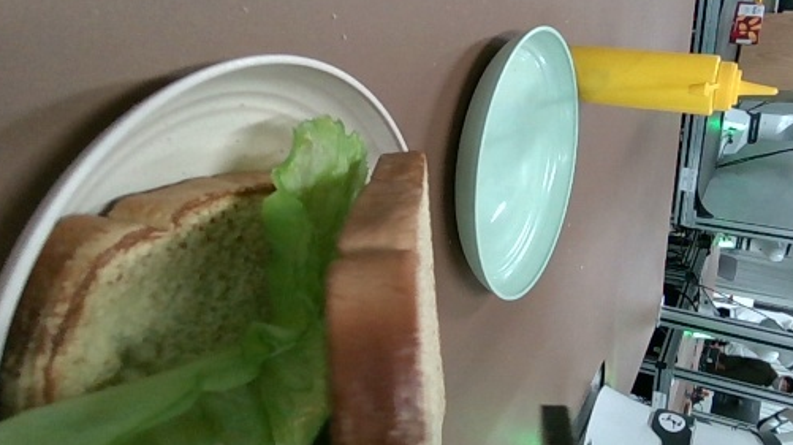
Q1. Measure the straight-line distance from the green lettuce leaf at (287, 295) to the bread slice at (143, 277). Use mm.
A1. Around 47 millimetres

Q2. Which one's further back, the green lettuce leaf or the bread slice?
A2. The green lettuce leaf

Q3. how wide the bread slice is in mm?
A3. Around 52 millimetres

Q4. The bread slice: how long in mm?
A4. Around 77 millimetres

